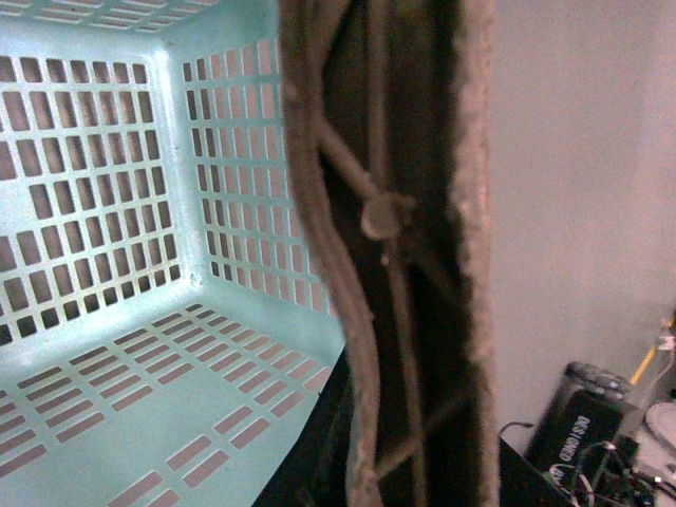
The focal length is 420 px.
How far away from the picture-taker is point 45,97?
256mm

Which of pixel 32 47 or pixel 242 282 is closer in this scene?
pixel 32 47

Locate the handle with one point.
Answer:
(391, 255)

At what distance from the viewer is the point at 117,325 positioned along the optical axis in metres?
0.318

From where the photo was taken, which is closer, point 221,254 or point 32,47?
point 32,47

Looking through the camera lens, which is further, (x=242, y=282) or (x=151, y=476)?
(x=242, y=282)

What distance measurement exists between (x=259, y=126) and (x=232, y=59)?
4.5cm

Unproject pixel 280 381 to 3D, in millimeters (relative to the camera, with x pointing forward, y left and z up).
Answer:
(283, 39, -82)

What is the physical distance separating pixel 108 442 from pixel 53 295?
0.370 feet

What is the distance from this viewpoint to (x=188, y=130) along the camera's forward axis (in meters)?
0.311

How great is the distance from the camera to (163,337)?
1.033ft

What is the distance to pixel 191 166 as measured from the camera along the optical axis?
0.322 m

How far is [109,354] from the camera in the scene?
296 mm

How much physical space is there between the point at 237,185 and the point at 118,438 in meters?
0.179

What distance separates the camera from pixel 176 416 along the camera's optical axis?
0.255 metres

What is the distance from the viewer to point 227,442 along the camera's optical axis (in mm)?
241

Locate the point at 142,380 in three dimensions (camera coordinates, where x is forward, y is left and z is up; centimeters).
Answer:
(27.7, 13.0, -8.0)

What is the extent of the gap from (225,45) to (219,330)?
0.202m
